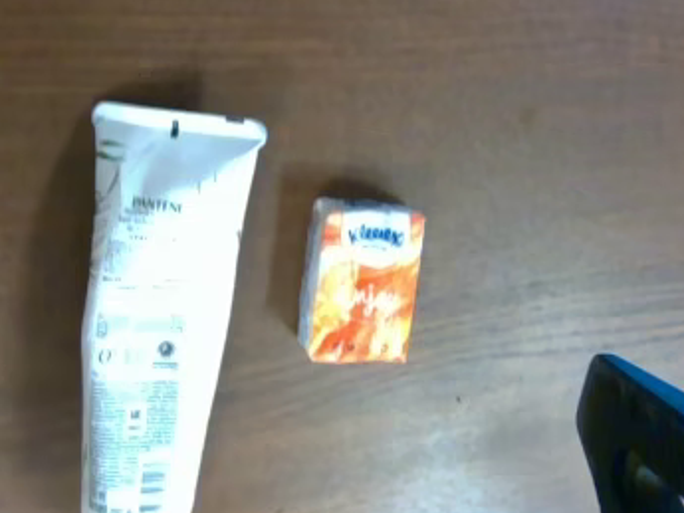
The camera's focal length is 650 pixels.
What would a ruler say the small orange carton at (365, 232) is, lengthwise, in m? About 0.077 m.
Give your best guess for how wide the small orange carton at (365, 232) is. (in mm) About 54 mm.
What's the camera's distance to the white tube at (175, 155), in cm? About 26.9 cm.
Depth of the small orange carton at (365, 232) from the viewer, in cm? About 29.9 cm.
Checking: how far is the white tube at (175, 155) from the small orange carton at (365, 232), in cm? About 9.6 cm.
